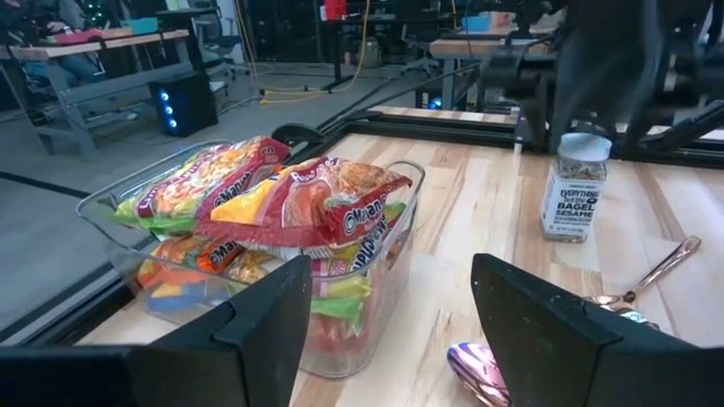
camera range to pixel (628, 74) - 23.1 cm
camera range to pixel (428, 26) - 396.1 cm
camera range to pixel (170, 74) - 348.1 cm
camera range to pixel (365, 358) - 26.9 cm
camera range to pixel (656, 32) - 22.5 cm
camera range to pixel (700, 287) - 32.2 cm
